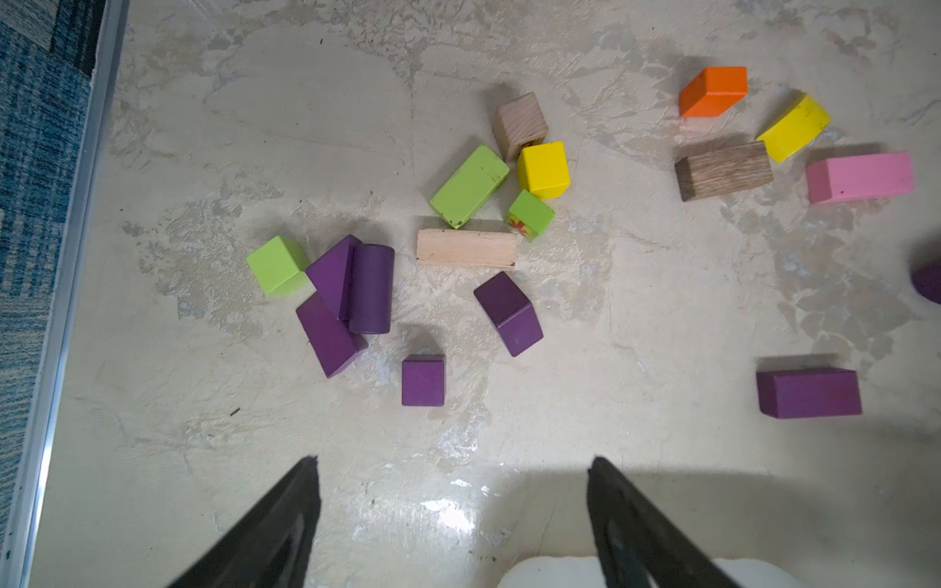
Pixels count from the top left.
Sweeping the small purple cube near (423, 368) away from the purple brick near (805, 393) means moving it which way in the image, left or right? Answer: left
Which would survive longer if the image were gradually cropped from the right: the purple brick near (805, 393) or the small purple cube near (423, 368)? Answer: the small purple cube
